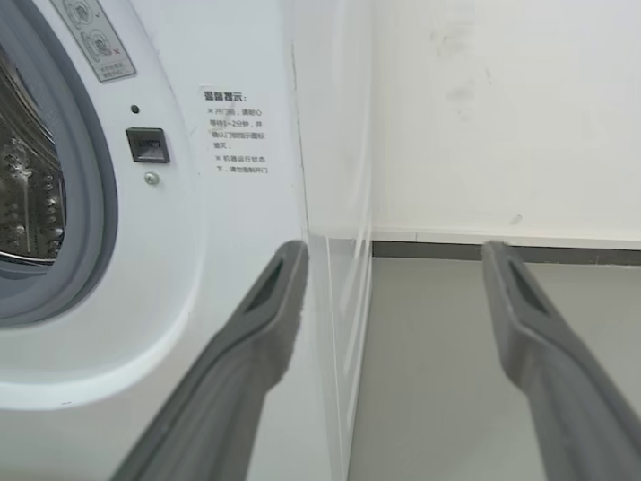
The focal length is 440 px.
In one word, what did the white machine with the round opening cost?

Unknown

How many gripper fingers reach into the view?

Two fingers

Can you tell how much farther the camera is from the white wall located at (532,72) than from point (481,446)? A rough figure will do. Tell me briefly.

About 14 cm.

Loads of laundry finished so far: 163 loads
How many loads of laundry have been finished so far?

So far, 163 loads of laundry have been finished.

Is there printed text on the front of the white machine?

Yes, there is

